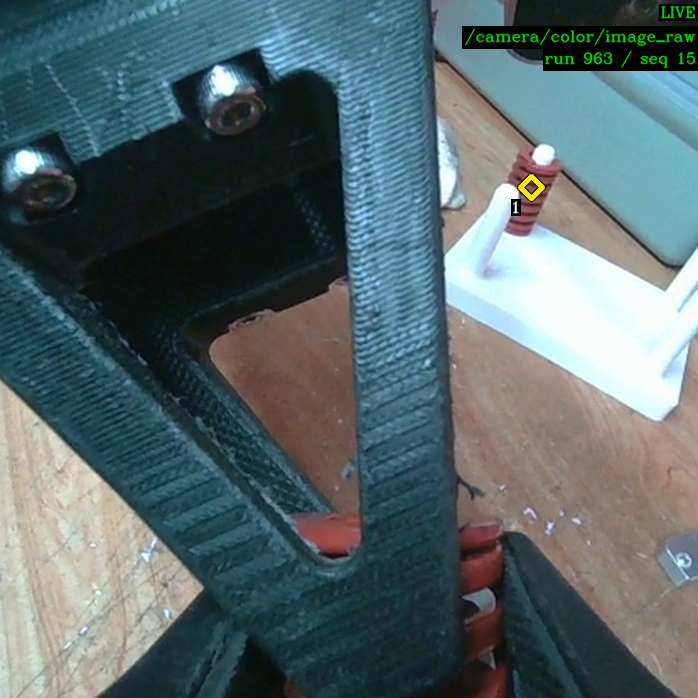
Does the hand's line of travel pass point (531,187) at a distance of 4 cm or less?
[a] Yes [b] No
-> b
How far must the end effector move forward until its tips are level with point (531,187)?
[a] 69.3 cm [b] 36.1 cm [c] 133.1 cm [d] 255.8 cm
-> b
